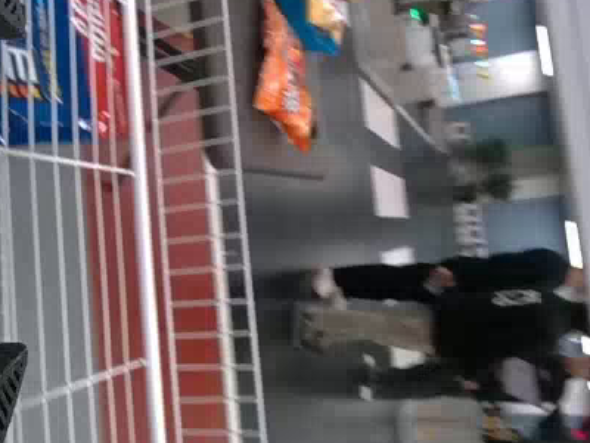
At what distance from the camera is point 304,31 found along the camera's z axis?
149.9 centimetres

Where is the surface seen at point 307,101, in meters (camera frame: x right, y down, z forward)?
(0.029, -0.293, 1.401)

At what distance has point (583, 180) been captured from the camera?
39.7cm

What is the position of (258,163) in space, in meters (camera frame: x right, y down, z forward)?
(-0.079, -0.126, 1.238)

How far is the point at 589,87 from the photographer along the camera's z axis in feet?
1.300

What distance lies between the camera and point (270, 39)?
1.297 meters

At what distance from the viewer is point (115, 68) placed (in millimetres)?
512

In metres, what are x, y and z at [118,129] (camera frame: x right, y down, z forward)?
(-0.166, -0.087, 0.534)

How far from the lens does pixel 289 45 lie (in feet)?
4.593

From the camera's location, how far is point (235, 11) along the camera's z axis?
1.213 m

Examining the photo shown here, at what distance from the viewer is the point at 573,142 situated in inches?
15.70

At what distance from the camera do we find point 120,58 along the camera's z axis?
20.38 inches
